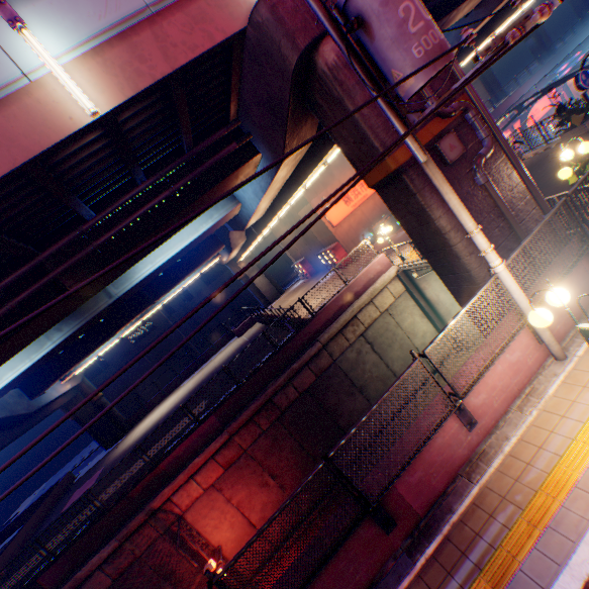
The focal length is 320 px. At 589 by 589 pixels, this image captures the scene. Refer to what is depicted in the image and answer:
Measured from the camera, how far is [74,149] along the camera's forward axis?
277 inches

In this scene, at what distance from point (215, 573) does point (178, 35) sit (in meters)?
9.84

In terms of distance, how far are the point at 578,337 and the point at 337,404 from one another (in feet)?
38.4

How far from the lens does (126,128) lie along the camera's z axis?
768 centimetres

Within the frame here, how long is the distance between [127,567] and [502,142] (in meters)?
20.3

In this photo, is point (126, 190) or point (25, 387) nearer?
point (126, 190)

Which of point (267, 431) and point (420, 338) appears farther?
point (420, 338)

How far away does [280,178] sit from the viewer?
12.2 metres

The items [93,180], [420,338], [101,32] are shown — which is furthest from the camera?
[420,338]

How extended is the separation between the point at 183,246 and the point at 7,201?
326 inches

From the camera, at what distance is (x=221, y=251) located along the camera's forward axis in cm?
2986

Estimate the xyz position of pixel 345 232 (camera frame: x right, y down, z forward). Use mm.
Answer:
(4034, -4924, 25953)

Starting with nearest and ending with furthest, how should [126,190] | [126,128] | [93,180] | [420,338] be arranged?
[126,128] → [93,180] → [126,190] → [420,338]

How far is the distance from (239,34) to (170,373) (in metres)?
44.1

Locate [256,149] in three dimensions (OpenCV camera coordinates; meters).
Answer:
(-1.28, -4.83, 10.78)

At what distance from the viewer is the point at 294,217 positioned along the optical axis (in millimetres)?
29136

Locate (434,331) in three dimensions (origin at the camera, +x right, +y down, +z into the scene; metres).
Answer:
(7.95, 2.13, 18.34)

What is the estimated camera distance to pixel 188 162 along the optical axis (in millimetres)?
10158

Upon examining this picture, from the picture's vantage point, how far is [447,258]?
8.40 metres

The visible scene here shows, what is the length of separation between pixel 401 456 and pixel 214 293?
176 inches

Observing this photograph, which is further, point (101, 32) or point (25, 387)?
point (25, 387)

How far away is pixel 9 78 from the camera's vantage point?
5967mm

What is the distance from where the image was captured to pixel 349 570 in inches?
204
